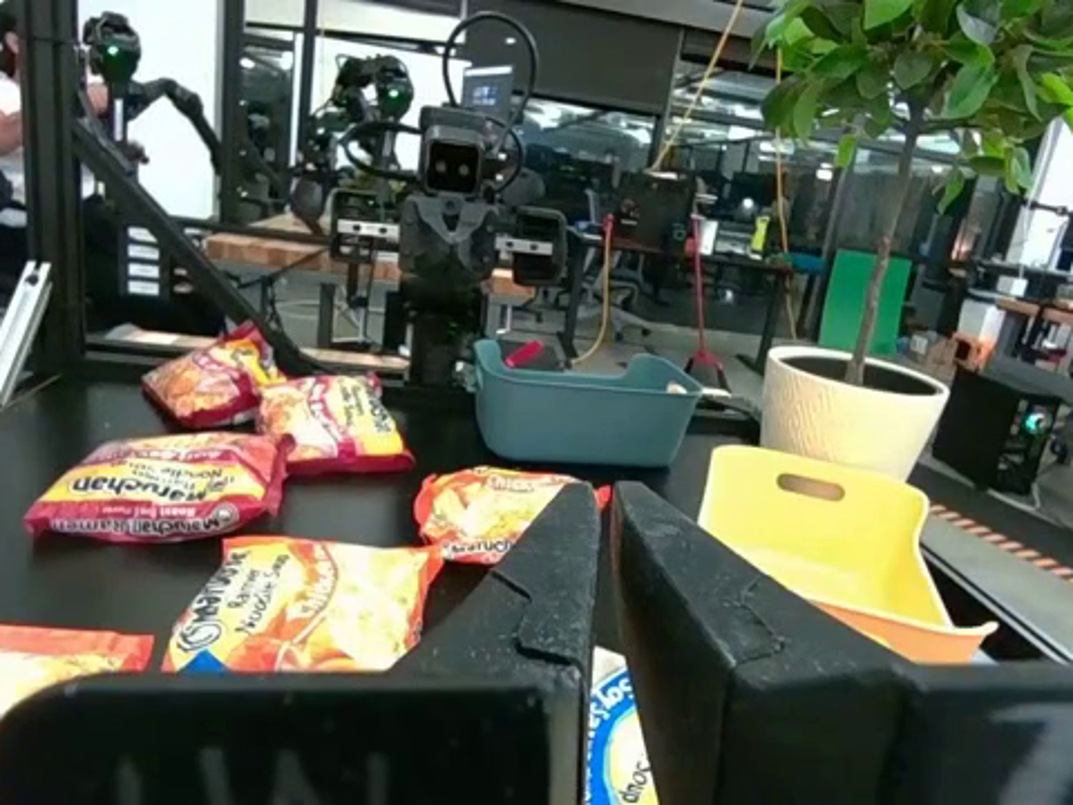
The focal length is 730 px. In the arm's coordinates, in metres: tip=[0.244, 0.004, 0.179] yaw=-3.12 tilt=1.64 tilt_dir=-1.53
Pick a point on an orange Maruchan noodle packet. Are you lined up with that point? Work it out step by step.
Orange Maruchan noodle packet: pixel (307, 604)
Spot straight below the gripper: below the picture
Error right in the picture ~ -0.099 m
Error up in the picture ~ 0.195 m
Picture right, in the arm's axes = (cos(yaw), sin(yaw)) = (cos(-3.12), sin(-3.12)) = (-1.000, -0.022)
Picture up, in the arm's axes = (-sin(yaw), cos(yaw)) = (0.022, -1.000)
Move = error right * picture right + error up * picture up = -0.099 * (-1.000, -0.022) + 0.195 * (0.022, -1.000) = (0.103, -0.193) m
Target = tip + move = (0.244, 0.004) + (0.103, -0.193) = (0.347, -0.189) m
Length of the move = sqrt(0.103**2 + (-0.193)**2) = 0.219 m
Lined up (within 0.02 m)? 0.219 >= 0.02, so no
